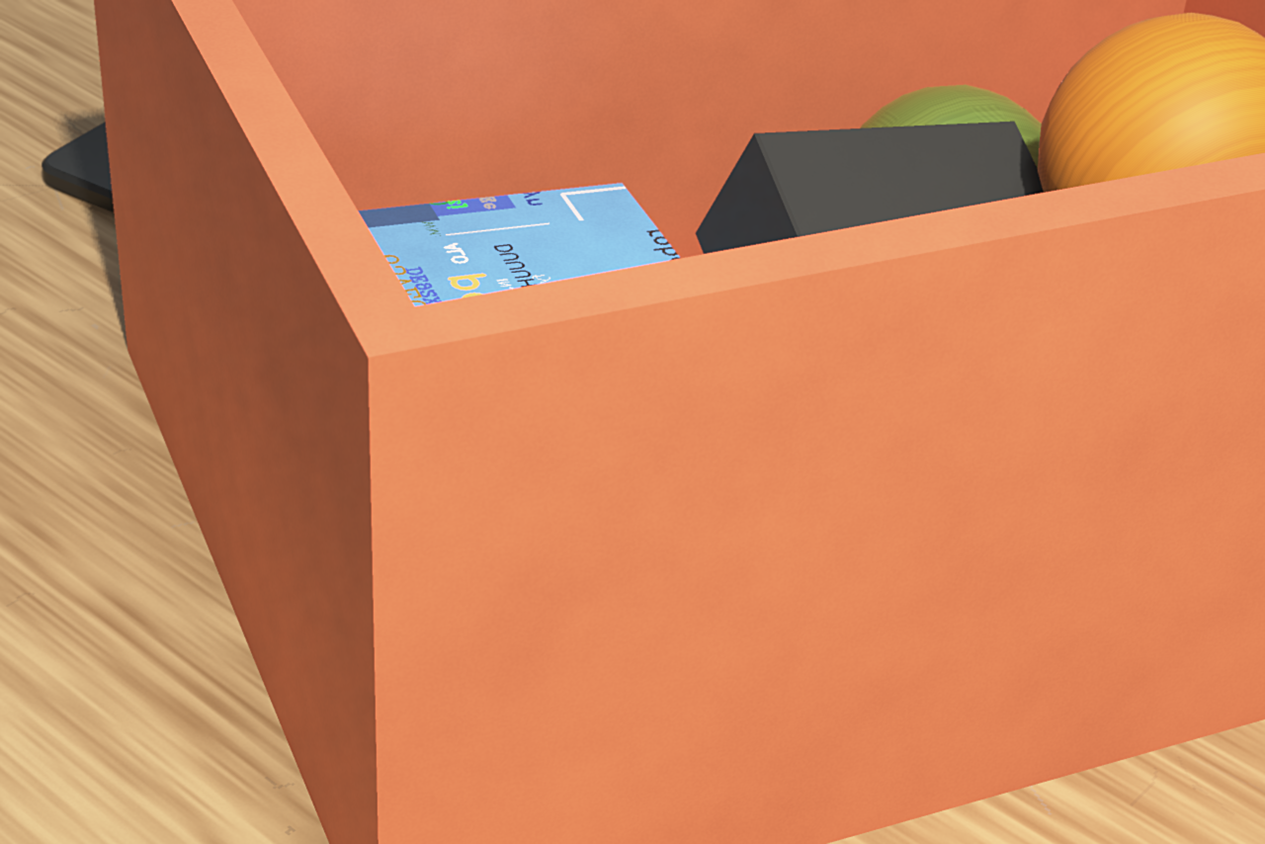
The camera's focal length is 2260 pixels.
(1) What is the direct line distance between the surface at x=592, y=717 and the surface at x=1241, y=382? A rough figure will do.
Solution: approximately 166 millimetres
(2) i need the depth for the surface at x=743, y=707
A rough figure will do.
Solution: approximately 511 millimetres
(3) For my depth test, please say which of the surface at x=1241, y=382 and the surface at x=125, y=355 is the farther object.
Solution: the surface at x=125, y=355
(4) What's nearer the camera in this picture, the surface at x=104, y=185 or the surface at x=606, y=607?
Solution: the surface at x=606, y=607
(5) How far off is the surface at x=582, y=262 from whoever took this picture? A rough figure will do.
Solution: approximately 643 millimetres
